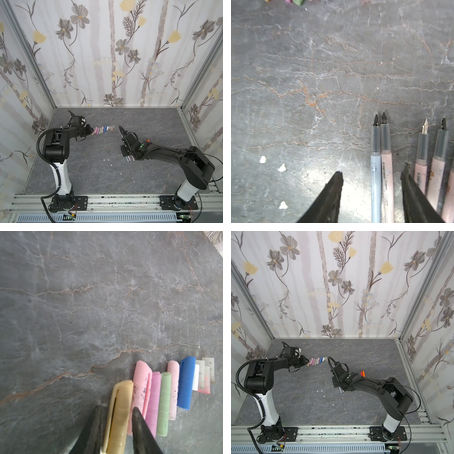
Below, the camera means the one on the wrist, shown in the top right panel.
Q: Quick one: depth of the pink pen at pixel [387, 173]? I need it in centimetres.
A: 14 cm, roughly.
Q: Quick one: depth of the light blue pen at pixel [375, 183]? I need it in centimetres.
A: 14 cm, roughly.
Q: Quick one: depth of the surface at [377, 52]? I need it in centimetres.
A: 16 cm, roughly.
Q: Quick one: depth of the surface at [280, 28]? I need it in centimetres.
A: 21 cm, roughly.
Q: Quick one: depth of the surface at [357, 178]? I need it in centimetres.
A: 15 cm, roughly.
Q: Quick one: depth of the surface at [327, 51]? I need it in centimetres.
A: 18 cm, roughly.
